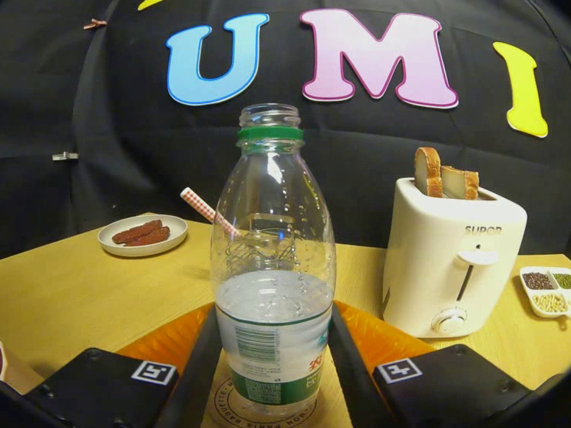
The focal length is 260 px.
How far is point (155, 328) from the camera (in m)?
0.226
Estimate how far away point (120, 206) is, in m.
0.855
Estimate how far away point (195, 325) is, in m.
0.111
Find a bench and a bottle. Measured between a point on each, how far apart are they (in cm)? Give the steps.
Bench: pixel (83, 287), depth: about 28.6 cm
Bottle: pixel (274, 263), depth: about 9.8 cm
Offset in the image plane: about 31.7 cm
Depth offset = 28.6 - 9.8 = 18.8 cm
Distance = sqrt(offset in the image plane^2 + depth offset^2) = sqrt(31.7^2 + 18.8^2) = 36.9 cm
